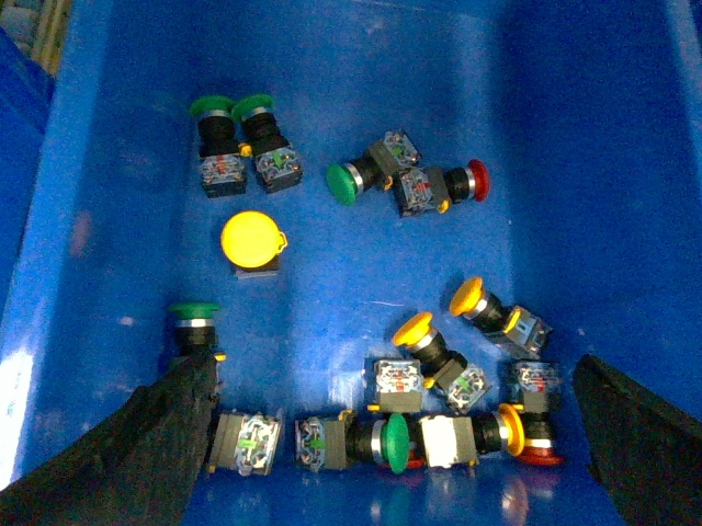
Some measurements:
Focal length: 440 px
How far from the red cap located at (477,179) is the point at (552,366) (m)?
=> 0.166 meters
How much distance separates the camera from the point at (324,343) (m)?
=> 0.339 meters
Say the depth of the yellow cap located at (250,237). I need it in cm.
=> 29.0 centimeters
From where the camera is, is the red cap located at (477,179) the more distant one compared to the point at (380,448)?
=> yes
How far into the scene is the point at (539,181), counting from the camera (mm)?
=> 375 millimeters
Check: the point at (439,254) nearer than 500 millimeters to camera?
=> yes
